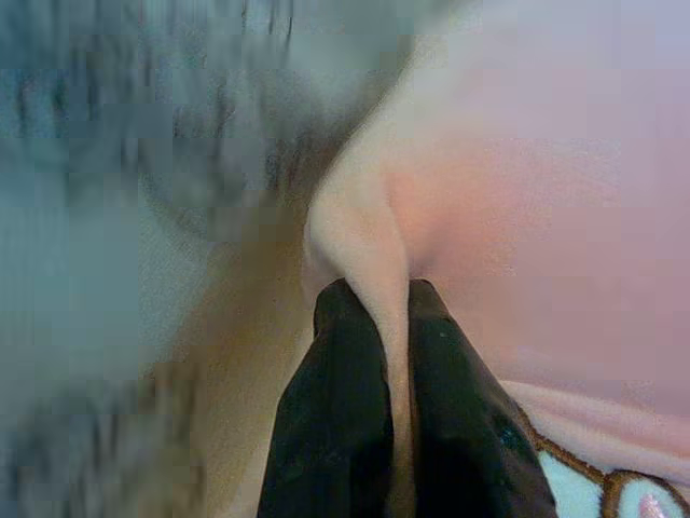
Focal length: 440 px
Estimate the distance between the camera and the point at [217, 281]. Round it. 15 centimetres
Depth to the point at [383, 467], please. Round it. 6 centimetres
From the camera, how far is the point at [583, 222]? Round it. 11 centimetres
